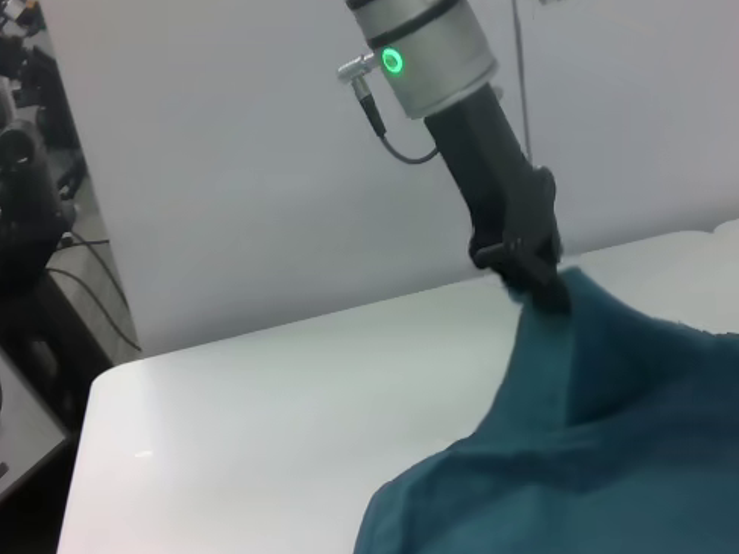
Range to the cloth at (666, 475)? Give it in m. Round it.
0.54 meters.
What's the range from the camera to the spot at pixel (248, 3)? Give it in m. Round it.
0.72 meters.
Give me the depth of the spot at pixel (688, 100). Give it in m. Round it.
0.80 meters.
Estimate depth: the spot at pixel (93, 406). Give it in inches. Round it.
30 inches.
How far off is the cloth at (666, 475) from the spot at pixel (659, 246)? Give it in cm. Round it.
35 centimeters.
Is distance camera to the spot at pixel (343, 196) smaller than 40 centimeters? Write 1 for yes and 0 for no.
0
